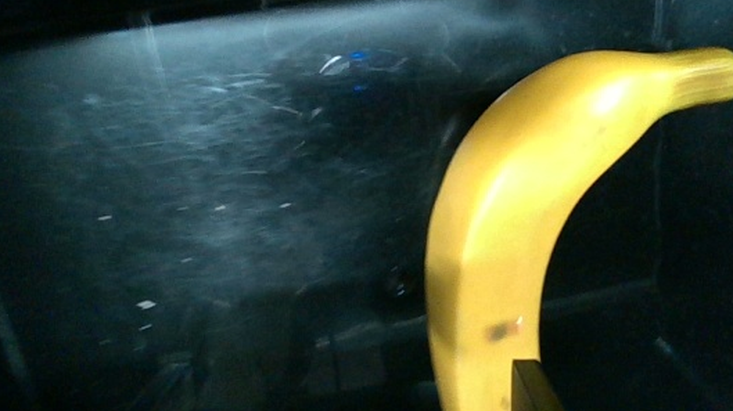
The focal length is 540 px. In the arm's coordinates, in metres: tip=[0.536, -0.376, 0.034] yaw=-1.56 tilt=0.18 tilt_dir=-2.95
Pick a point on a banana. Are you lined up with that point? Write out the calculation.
Banana: at (538, 150)
Where the gripper would land: (358, 302)
Error right in the picture: about 0.056 m
Error up in the picture: about 0.066 m
Picture right, in the arm's axes = (cos(yaw), sin(yaw)) = (cos(-1.56), sin(-1.56)) = (0.011, -1.000)
Picture up, in the arm's axes = (-sin(yaw), cos(yaw)) = (1.000, 0.011)
Move = error right * picture right + error up * picture up = 0.056 * (0.011, -1.000) + 0.066 * (1.000, 0.011) = (0.067, -0.055) m
New position = tip + move = (0.536, -0.376) + (0.067, -0.055) = (0.603, -0.431) m
Length of the move = sqrt(0.067^2 + (-0.055)^2) = 0.087 m
Lined up (within 0.02 m)? 0.087 >= 0.02, so no
